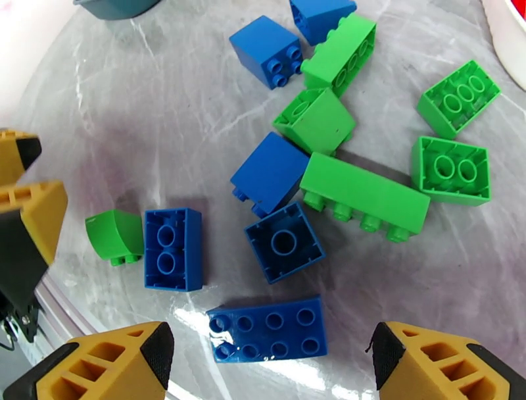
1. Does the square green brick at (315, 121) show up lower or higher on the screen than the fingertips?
Higher.
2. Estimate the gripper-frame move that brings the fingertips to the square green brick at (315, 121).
Right 0.9 inches, up 2.2 inches and forward 3.5 inches.
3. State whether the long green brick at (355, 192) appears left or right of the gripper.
Right.
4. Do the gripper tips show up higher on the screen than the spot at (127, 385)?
Yes.
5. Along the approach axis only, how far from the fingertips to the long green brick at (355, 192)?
2.2 inches.
